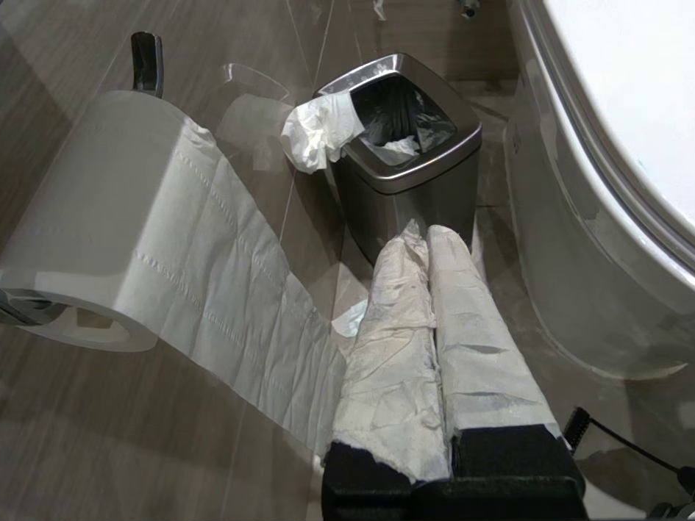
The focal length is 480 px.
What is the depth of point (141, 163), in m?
0.205
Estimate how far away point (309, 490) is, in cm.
70.4
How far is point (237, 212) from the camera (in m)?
0.266
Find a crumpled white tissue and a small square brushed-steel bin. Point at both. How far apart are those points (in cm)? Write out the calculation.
Crumpled white tissue: pixel (318, 132), depth ≈ 63.7 cm
Small square brushed-steel bin: pixel (406, 175), depth ≈ 59.3 cm
Difference across the image ≈ 13.1 cm
Depth difference = 63.7 − 59.3 = 4.4 cm
Total distance = √(difference across the image² + depth difference²) = √(13.1² + 4.4²) = 13.8 cm
